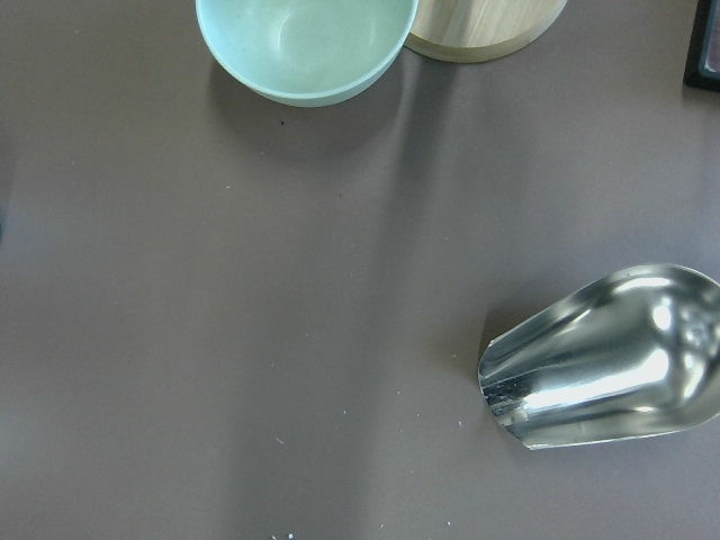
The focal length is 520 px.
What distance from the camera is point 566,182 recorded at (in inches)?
13.75

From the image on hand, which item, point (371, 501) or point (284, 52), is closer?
point (371, 501)

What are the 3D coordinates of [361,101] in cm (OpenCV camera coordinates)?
(0.0, -11.6, 36.3)

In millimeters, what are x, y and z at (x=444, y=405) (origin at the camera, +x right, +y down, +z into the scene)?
(55, 90, 340)

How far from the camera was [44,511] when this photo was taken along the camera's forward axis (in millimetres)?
349

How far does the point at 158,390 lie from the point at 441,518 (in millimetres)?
205

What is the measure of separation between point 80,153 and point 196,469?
0.235 meters

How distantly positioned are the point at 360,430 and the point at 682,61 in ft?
1.084

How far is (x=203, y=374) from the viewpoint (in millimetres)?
351

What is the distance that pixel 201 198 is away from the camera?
1.190ft

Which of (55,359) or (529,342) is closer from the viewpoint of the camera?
(529,342)

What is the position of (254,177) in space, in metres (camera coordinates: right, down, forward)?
(-0.074, -0.063, 0.362)

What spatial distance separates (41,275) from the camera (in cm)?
36.4

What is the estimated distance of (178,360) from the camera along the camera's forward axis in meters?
0.353

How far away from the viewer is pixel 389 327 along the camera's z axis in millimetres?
347

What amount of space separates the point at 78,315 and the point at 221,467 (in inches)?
5.67

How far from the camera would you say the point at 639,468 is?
0.330 metres

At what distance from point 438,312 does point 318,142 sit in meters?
0.143

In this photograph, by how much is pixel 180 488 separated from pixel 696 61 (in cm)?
44.5

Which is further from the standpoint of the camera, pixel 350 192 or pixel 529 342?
pixel 350 192

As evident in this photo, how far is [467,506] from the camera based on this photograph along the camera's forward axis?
33.4cm
